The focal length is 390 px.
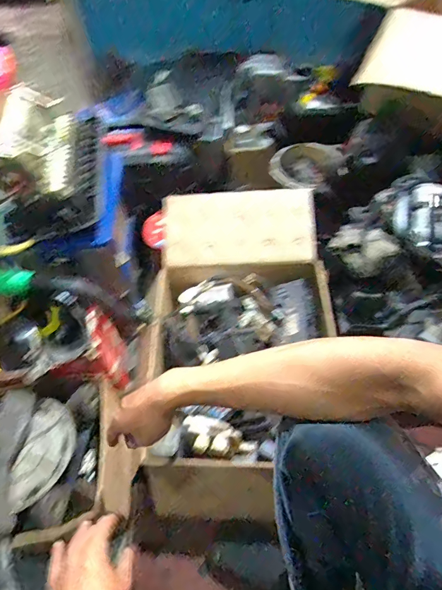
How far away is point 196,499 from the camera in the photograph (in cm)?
69.7

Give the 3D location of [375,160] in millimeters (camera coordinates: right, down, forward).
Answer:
(362, -314, 913)

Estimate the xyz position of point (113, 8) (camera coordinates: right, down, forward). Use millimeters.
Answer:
(-292, -776, 1055)

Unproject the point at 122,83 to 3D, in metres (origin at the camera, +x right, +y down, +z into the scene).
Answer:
(-0.303, -0.648, 1.194)

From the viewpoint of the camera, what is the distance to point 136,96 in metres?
1.163

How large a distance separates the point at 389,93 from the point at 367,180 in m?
0.207

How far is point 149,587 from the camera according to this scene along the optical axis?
2.090 ft

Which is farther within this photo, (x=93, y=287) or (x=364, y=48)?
(x=364, y=48)

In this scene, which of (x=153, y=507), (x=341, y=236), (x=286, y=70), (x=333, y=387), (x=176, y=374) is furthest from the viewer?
(x=286, y=70)

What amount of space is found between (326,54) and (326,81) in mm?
61

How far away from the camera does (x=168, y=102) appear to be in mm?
942

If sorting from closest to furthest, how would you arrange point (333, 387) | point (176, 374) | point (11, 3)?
point (333, 387) < point (176, 374) < point (11, 3)

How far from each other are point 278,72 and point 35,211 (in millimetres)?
811

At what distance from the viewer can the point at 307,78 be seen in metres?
1.044

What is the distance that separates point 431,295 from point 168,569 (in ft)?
2.277

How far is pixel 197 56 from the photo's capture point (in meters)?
1.017

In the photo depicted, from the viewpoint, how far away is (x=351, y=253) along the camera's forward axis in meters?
0.819

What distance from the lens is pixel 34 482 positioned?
21.91 inches

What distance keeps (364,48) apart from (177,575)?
1.083 m

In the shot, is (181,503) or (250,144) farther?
(250,144)

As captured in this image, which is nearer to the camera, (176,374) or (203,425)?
(176,374)

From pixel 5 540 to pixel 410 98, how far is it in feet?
3.287

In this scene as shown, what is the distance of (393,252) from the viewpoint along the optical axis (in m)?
0.779
